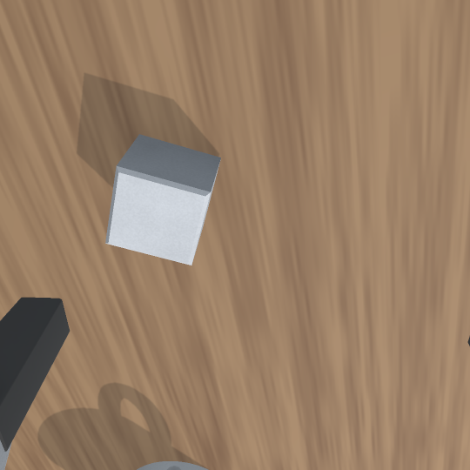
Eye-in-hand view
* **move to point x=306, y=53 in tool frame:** Right: 1.1 centimetres / up: 3.7 centimetres / forward: 9.7 centimetres
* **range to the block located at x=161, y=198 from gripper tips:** 7.6 centimetres
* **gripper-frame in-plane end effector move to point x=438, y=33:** Right: 5.5 centimetres / up: 4.4 centimetres
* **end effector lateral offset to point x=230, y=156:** Left: 1.7 centimetres
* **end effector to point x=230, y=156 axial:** 9.7 centimetres
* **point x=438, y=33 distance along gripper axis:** 9.6 centimetres
